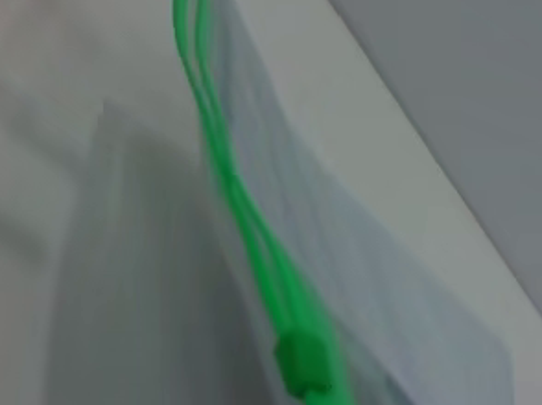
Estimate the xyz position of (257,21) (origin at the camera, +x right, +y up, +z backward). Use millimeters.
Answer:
(-6, 80, -487)

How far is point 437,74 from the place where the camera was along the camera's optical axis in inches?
20.93

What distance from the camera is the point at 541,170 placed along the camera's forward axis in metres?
0.497

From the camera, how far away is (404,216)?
1.549ft

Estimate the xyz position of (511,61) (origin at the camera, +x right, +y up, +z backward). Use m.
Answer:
(0.107, 0.063, -0.498)

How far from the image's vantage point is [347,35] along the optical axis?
547mm

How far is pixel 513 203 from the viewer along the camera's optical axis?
1.675ft

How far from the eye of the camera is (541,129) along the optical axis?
49.3cm

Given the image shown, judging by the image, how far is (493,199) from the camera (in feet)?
1.701

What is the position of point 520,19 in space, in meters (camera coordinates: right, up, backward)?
(0.109, 0.081, -0.491)

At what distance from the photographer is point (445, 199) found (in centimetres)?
51.4

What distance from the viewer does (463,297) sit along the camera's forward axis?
46.2 centimetres
